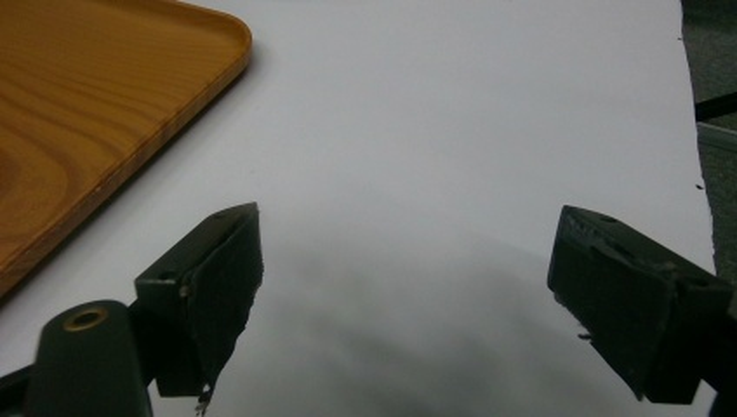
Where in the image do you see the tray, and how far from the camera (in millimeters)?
[79, 105], 181 millimeters

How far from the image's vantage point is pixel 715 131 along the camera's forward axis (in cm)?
111.8

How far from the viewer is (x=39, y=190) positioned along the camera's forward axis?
0.489 feet

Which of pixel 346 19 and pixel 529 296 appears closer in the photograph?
pixel 529 296

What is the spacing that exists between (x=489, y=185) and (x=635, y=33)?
0.17 metres

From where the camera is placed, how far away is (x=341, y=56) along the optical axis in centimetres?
21.2

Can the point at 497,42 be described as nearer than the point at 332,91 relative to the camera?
No

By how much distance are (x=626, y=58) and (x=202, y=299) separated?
25.3cm

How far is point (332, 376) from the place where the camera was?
112mm

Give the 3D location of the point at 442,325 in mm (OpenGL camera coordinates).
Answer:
(25, -38, -122)

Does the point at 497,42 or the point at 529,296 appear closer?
the point at 529,296

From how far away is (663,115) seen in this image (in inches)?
7.30

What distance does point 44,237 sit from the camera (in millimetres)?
126

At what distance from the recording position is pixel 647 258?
0.07 meters

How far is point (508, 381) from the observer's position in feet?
0.37

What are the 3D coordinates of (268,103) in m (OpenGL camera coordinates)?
(-0.049, 0.053, -0.187)

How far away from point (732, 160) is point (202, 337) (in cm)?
154.4

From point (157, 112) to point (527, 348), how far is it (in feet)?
0.61
